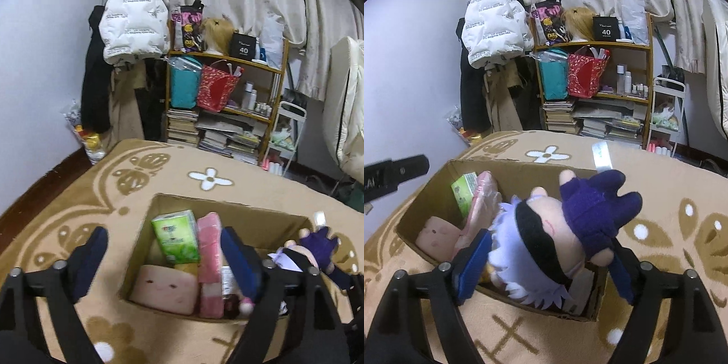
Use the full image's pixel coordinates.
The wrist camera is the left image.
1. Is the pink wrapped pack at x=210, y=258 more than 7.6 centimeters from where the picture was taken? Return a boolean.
true
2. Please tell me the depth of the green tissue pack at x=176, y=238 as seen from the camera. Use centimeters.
Close to 22.2 centimeters.
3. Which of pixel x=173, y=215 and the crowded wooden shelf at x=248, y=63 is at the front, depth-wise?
Pixel x=173, y=215 is closest.
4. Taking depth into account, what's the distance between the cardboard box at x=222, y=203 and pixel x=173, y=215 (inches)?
2.7 inches or so.
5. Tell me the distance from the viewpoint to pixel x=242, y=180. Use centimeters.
I'd estimate 45.0 centimeters.
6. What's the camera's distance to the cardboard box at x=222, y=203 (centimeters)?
Roughly 22.2 centimeters from the viewpoint.
